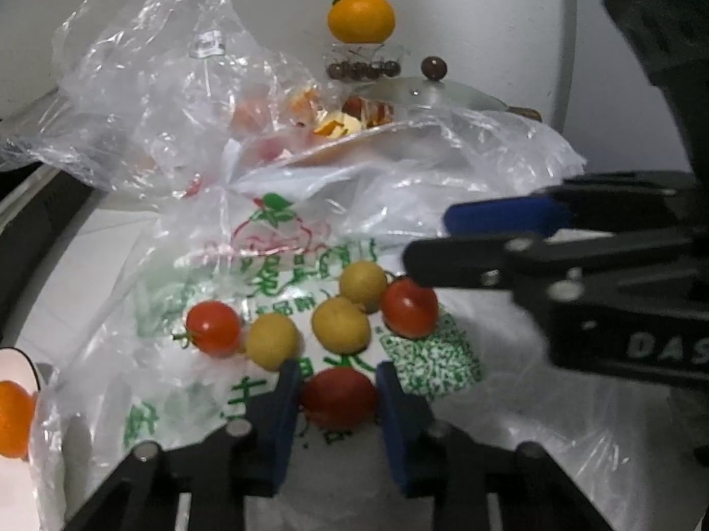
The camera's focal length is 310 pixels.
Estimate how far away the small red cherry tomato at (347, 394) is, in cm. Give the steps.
Real size ~ 2.7 cm
Edge pixels: (308, 416), (371, 382)
Size in the image = sqrt((371 - 308)**2 + (416 - 382)**2) = 72 px
Depth = focal length * real size / size in the image = 310 * 2.7 / 72 = 11.6 cm
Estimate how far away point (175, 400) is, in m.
0.131
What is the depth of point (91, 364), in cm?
13.1
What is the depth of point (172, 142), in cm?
21.4
